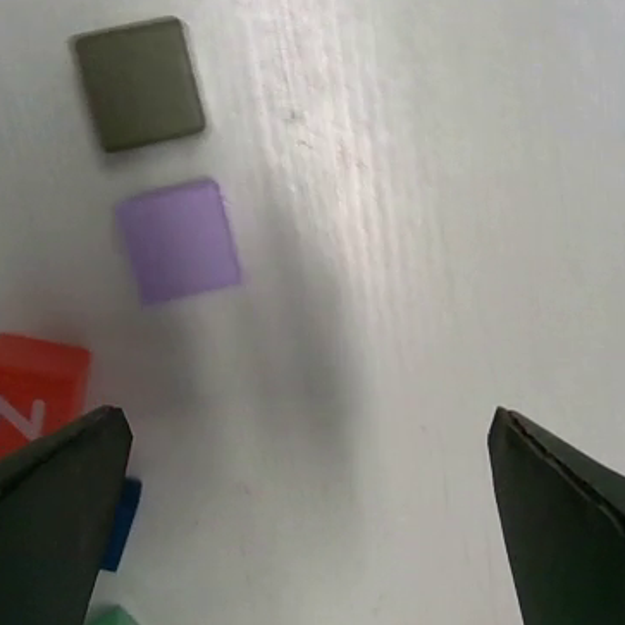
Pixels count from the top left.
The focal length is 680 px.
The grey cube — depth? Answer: The z-distance from the camera to the grey cube is 6.8 inches.
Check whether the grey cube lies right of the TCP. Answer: No.
